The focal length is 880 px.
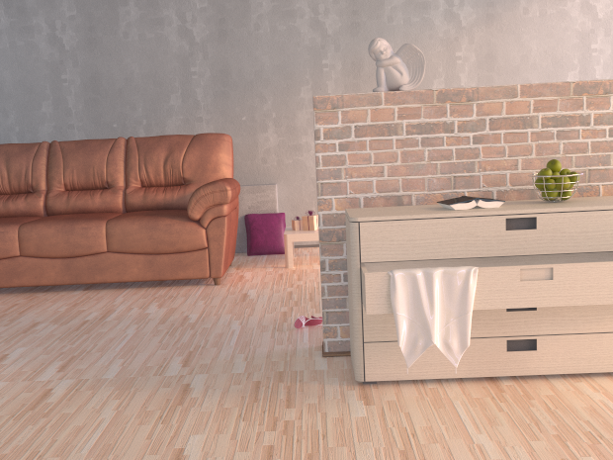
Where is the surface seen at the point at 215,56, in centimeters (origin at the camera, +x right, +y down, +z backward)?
(-73, -138, -708)

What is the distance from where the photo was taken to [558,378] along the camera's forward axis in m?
3.15

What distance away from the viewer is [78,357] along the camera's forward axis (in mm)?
3772

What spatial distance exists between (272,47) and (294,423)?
15.7ft

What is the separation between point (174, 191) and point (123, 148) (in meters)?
0.51

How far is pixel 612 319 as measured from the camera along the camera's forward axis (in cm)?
312

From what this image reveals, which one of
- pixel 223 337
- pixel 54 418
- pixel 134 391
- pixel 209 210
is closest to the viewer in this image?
pixel 54 418

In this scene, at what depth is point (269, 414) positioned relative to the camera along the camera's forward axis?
2865 mm

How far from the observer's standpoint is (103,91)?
7111 millimetres

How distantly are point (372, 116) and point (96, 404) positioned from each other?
153 cm

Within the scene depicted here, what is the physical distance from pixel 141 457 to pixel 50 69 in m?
5.23

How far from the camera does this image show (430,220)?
3083 mm

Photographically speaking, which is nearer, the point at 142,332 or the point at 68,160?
the point at 142,332

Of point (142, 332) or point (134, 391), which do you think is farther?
point (142, 332)

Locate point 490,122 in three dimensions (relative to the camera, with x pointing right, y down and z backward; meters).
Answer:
(0.72, -0.42, -3.50)

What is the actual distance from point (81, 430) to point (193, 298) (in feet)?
7.70

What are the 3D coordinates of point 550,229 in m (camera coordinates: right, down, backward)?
(0.84, 0.00, -3.08)

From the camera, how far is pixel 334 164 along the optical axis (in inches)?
138

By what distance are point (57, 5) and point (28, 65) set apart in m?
0.53

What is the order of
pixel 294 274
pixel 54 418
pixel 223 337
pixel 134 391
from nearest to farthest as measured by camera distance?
pixel 54 418 < pixel 134 391 < pixel 223 337 < pixel 294 274

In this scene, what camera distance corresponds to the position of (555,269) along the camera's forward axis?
289 centimetres

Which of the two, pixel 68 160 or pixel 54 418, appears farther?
pixel 68 160

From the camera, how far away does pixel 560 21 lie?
7.04 metres
